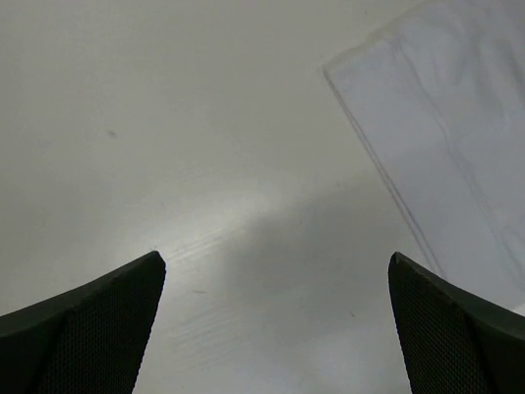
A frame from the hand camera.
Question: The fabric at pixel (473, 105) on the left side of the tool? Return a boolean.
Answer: false

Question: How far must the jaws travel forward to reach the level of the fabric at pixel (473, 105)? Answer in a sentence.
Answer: Along the gripper's pointing direction, the fabric at pixel (473, 105) lies ahead of the fingertips by 0.250 metres.

